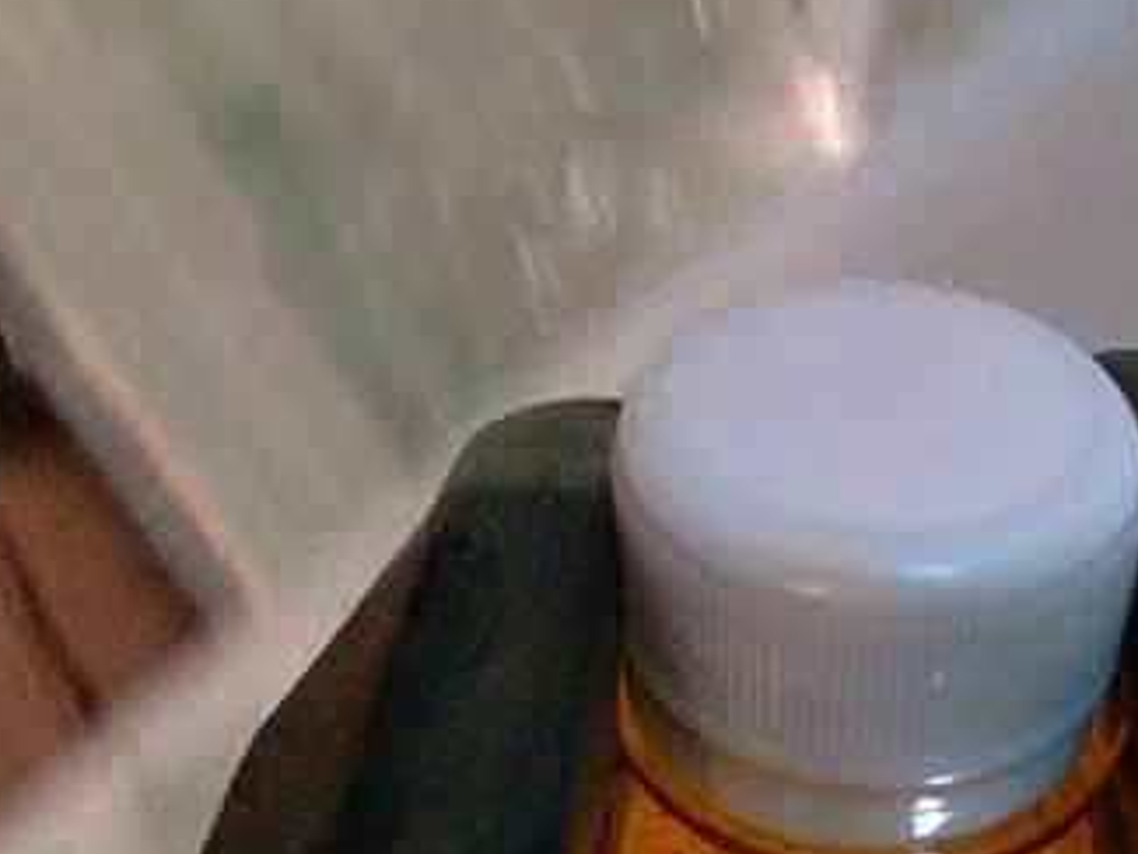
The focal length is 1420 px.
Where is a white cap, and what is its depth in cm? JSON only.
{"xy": [880, 484], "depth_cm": 6.8}
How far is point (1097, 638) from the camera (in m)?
0.068
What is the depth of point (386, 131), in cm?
47.1
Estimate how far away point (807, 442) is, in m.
0.071
